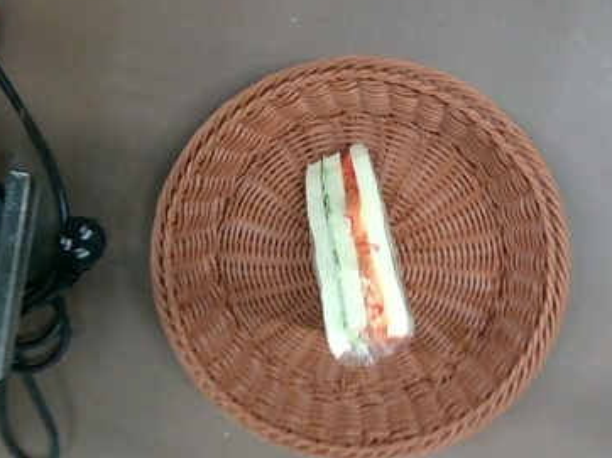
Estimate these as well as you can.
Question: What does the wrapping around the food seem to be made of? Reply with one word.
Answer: Plastic

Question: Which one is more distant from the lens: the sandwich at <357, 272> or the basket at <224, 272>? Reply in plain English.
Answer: Measured from the camera, the farther of the sandwich at <357, 272> and the basket at <224, 272> is the basket.

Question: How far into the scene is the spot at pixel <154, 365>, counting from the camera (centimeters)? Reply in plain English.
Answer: The z-distance from the camera to the spot at pixel <154, 365> is 54.6cm.

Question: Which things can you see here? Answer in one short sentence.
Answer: I can see a wrapped sandwich, a round brown basket and a black cable with a plug.

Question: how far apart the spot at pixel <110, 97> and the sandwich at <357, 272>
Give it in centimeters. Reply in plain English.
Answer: The distance of the spot at pixel <110, 97> from the sandwich at <357, 272> is about 23.9cm.

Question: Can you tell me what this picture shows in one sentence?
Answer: A wrapped sandwich with white bread and green and orange fillings lies in a round brown woven basket on a greyish surface, with a black power cable off to the left.

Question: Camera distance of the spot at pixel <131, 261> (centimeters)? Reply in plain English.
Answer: The camera sees the spot at pixel <131, 261> at a depth of 53.1cm.

